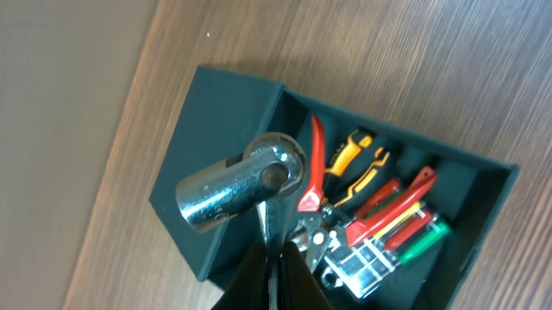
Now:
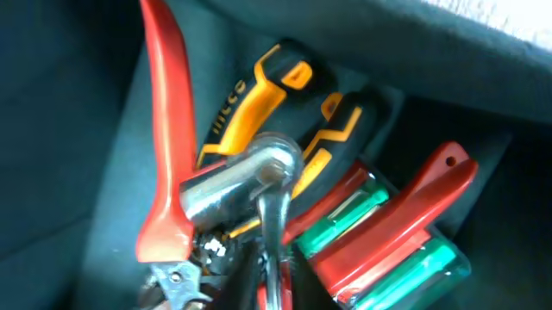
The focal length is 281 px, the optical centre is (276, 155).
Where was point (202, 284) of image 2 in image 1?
[322, 224]
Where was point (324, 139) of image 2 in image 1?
[375, 165]
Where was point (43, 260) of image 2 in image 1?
[253, 214]
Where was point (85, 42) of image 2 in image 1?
[286, 128]
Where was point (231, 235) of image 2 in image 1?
[334, 206]
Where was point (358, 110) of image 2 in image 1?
[388, 153]
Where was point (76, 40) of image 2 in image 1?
[285, 128]
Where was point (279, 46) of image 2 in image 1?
[358, 130]
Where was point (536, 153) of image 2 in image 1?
[481, 177]
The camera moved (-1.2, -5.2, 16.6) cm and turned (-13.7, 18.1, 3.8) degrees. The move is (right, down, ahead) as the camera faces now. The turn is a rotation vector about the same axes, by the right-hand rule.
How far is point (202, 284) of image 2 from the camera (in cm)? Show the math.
Same point in image 1: (322, 224)
Lens distortion: small
With the camera's turn undone = (322, 224) rotated by (13.7, -18.1, -3.8) degrees = (234, 155)
Parallax in y = 155 − 284 = -129 px
Pixels from centre = 155 − 155 = 0 px
Depth = (focal length × move down − pixels from centre × move ahead) / parallax = (281 × (-5.2) − 0 × 16.6) / (-129) = (-1461.2 − 0) / (-129) = -1461.2 / (-129) = 11.3 cm
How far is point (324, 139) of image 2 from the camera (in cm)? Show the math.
Same point in image 1: (375, 165)
Lens distortion: small
With the camera's turn undone = (375, 165) rotated by (13.7, -18.1, -3.8) degrees = (281, 94)
Parallax in y = 94 − 139 = -45 px
Pixels from centre = 94 − 155 = -61 px
Depth = (focal length × move down − pixels from centre × move ahead) / parallax = (281 × (-5.2) − (-61) × 16.6) / (-45) = (-1461.2 − (-1012.6)) / (-45) = -448.6 / (-45) = 10.0 cm
